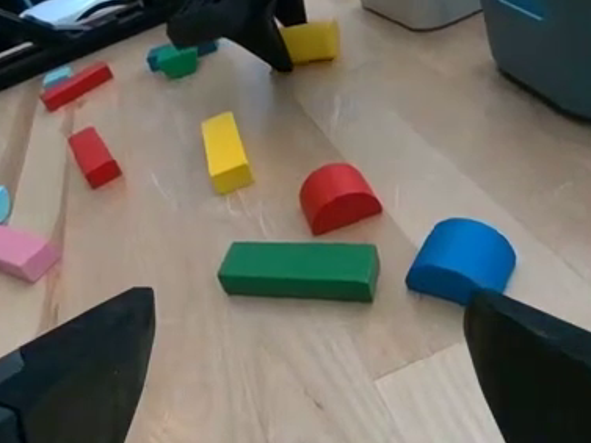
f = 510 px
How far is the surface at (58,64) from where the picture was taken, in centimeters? 60.4 centimeters
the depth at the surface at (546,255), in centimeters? 22.1 centimeters
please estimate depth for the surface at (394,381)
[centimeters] 19.6 centimeters
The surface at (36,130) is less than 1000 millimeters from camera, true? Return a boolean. true
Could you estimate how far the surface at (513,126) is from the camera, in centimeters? 29.2 centimeters
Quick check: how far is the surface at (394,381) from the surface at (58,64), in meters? 0.584 meters
